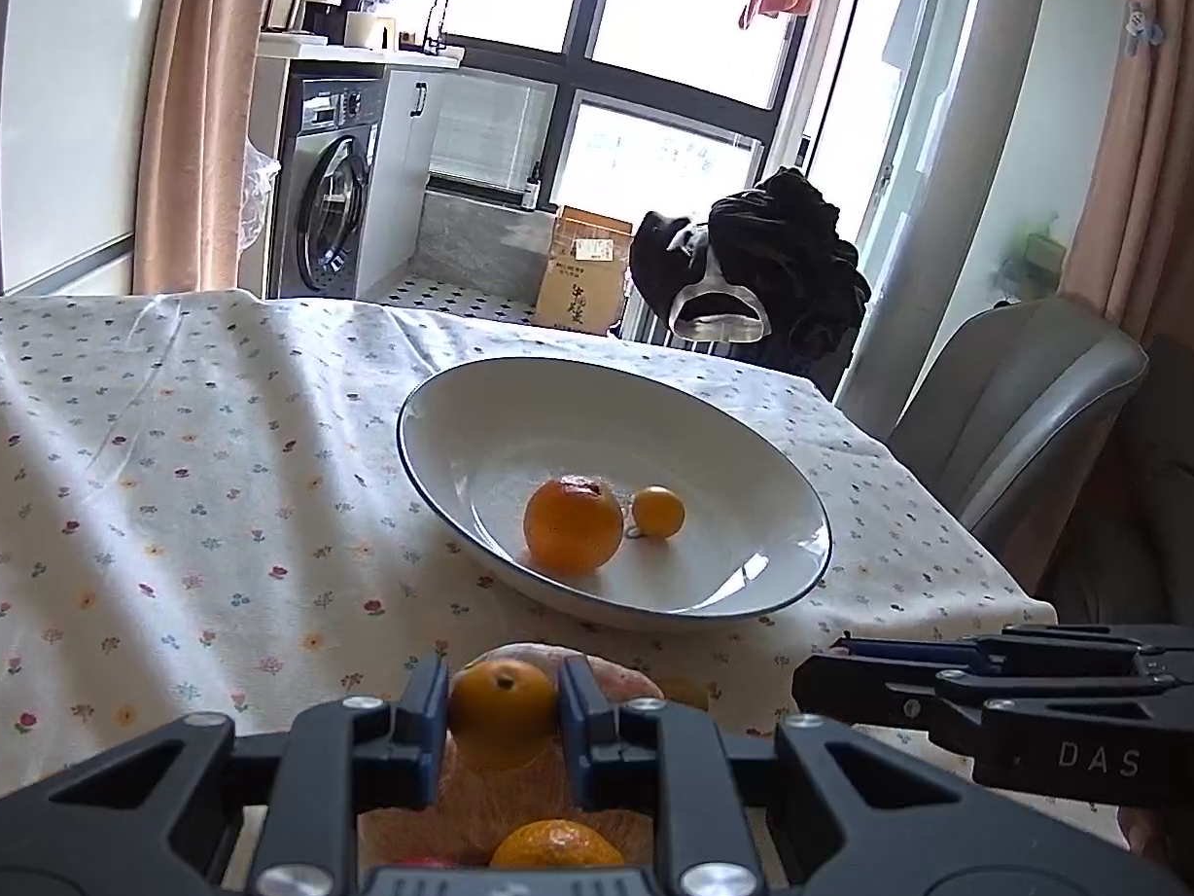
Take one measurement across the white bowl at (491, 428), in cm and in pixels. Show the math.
Physical span ≈ 19.5 cm
Opposite edges: (397, 426), (825, 568)
Apparent span = √((825 - 397)² + (568 - 426)²) = 451 px
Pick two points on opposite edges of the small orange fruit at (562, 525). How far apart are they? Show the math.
Physical span ≈ 4.1 cm
Opposite edges: (523, 525), (623, 525)
Apparent span = 623 - 523 = 100 px
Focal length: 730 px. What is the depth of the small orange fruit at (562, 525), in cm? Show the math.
Depth = focal length · physical span / apparent span = 730 · 4.1 / 100 = 29.9 cm
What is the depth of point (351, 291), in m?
2.154
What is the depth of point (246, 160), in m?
1.259
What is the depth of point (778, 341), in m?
1.183
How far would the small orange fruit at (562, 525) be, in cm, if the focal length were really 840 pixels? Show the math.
Depth = focal length · physical span / apparent span = 840 · 4.1 / 100 = 34.4 cm
